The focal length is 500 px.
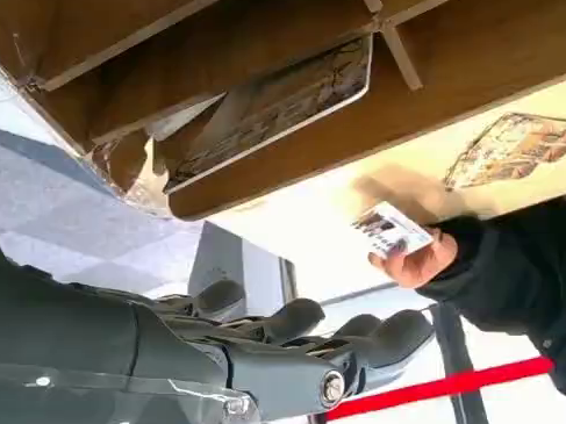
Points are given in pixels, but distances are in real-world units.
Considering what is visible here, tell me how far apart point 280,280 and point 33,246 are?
1.317 metres

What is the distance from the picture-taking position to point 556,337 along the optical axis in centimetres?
69.7

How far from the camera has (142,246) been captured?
2.385 meters

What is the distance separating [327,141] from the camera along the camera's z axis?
157 mm

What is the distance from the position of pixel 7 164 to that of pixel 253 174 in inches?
68.99

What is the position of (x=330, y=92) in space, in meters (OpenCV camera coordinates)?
(0.010, -0.026, 0.108)

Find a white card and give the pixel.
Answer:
(391,232)

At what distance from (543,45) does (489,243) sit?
1.611 feet

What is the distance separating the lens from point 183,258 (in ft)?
8.395

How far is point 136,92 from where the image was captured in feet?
0.544

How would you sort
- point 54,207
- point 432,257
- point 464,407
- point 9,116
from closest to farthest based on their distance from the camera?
point 9,116, point 432,257, point 54,207, point 464,407

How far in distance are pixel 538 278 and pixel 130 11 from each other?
655 millimetres

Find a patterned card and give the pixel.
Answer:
(274, 109)

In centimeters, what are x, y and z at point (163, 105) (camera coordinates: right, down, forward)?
(-3.7, -3.3, 15.7)

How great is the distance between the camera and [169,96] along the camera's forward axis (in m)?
0.157

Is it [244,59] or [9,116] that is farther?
[9,116]

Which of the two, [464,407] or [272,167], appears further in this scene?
[464,407]

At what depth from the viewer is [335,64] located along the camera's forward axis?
124 millimetres

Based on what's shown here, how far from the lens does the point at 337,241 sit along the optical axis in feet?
1.969
